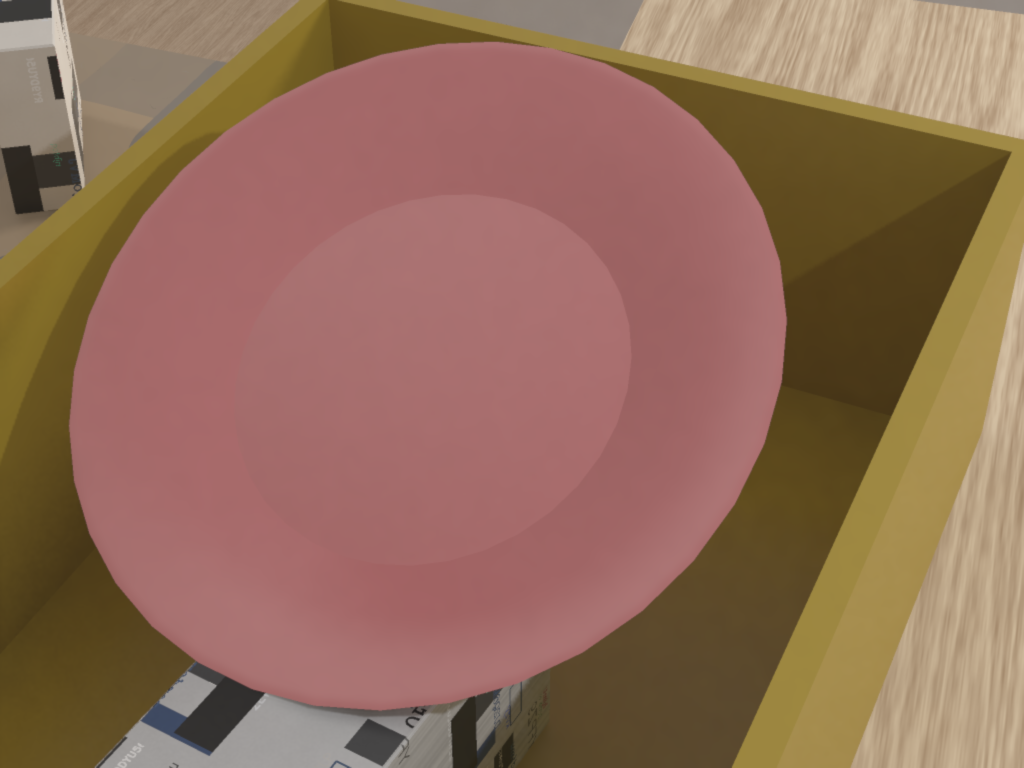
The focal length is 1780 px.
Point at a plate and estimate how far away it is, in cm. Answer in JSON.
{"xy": [427, 375], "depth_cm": 49.5}
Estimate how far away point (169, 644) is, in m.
0.553
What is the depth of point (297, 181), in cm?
52.7
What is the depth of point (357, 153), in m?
0.527
